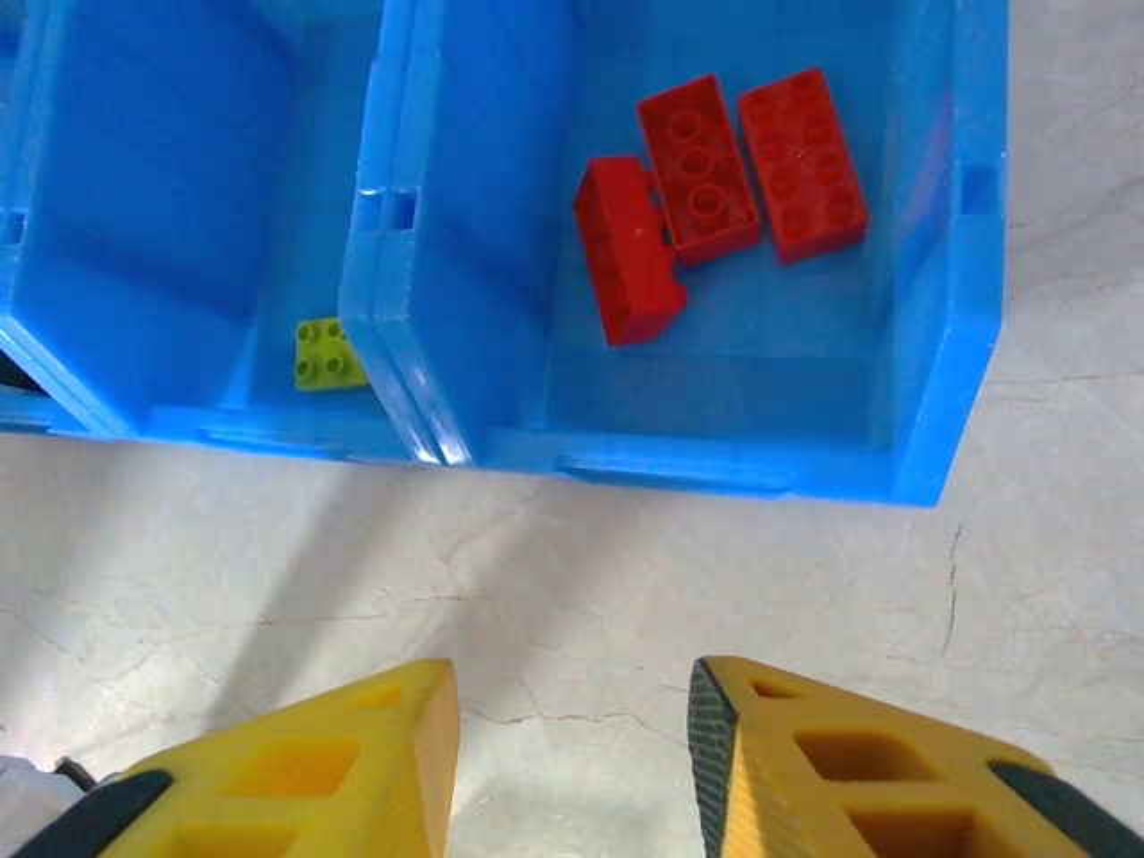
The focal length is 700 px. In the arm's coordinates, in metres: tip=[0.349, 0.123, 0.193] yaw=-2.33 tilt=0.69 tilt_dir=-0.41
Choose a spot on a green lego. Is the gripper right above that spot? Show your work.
Green lego: at (328, 365)
Going straight down, the gripper lands at: (703, 609)
Error right in the image: about -0.157 m
Error up in the image: about 0.105 m
Image right, in the arm's axes = (cos(yaw), sin(yaw)) = (cos(-2.33), sin(-2.33)) = (-0.688, -0.725)
Image up, in the arm's axes = (-sin(yaw), cos(yaw)) = (0.725, -0.688)
Move = error right * image right + error up * image up = -0.157 * (-0.688, -0.725) + 0.105 * (0.725, -0.688) = (0.184, 0.042) m
Target = tip + move = (0.349, 0.123) + (0.184, 0.042) = (0.533, 0.165) m
Distance to move = sqrt(0.184^2 + 0.042^2) = 0.189 m
Lined up (within 0.02 m)? 0.189 >= 0.02, so no
